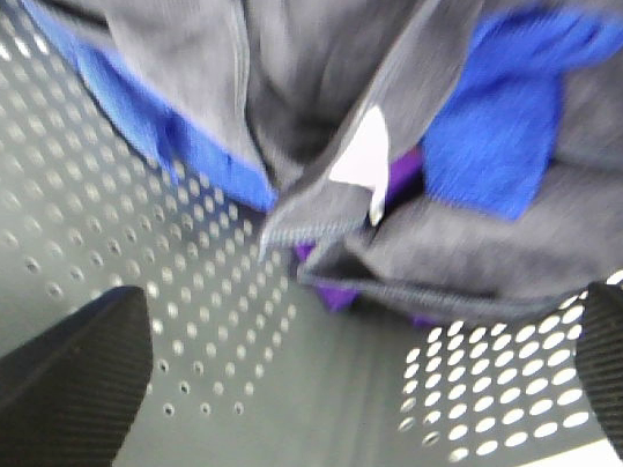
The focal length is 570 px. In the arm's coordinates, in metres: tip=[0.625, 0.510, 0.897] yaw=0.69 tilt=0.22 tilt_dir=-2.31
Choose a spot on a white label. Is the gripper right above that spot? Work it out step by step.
White label: pixel (364, 149)
Where the gripper would land: (420, 157)
Gap right in the image ≈ -0.012 m
Gap up in the image ≈ 0.019 m
Image right, in the arm's axes = (cos(yaw), sin(yaw)) = (cos(0.69), sin(0.69)) = (0.771, 0.637)
Image up, in the arm's axes = (-sin(yaw), cos(yaw)) = (-0.637, 0.771)
Move = gap right * image right + gap up * image up = -0.012 * (0.771, 0.637) + 0.019 * (-0.637, 0.771) = (-0.021, 0.007) m
Target = tip + move = (0.625, 0.510) + (-0.021, 0.007) = (0.604, 0.517) m
Length of the move = sqrt((-0.021)^2 + 0.007^2) = 0.022 m
Lined up (within 0.02 m)? 0.022 >= 0.02, so no
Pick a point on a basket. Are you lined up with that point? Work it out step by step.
Basket: pixel (89, 188)
Where the gripper would land: (420, 157)
Gap right in the image ≈ -0.115 m
Gap up in the image ≈ -0.010 m
Image right, in the arm's axes = (cos(yaw), sin(yaw)) = (cos(0.69), sin(0.69)) = (0.771, 0.637)
Image up, in the arm's axes = (-sin(yaw), cos(yaw)) = (-0.637, 0.771)
Move = gap right * image right + gap up * image up = -0.115 * (0.771, 0.637) + (-0.010) * (-0.637, 0.771) = (-0.082, -0.081) m
Target = tip + move = (0.625, 0.510) + (-0.082, -0.081) = (0.543, 0.429) m
Length of the move = sqrt((-0.082)^2 + (-0.081)^2) = 0.115 m
Lined up (within 0.02 m)? 0.115 >= 0.02, so no
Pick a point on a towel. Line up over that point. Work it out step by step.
Towel: pixel (331, 15)
Where the gripper would land: (420, 157)
Gap right in the image ≈ -0.033 m
Gap up in the image ≈ 0.051 m
Image right, in the arm's axes = (cos(yaw), sin(yaw)) = (cos(0.69), sin(0.69)) = (0.771, 0.637)
Image up, in the arm's axes = (-sin(yaw), cos(yaw)) = (-0.637, 0.771)
Move = gap right * image right + gap up * image up = -0.033 * (0.771, 0.637) + 0.051 * (-0.637, 0.771) = (-0.058, 0.018) m
Target = tip + move = (0.625, 0.510) + (-0.058, 0.018) = (0.567, 0.528) m
Length of the move = sqrt((-0.058)^2 + 0.018^2) = 0.061 m
Lined up to begin with (within 0.02 m)? 0.061 >= 0.02, so no
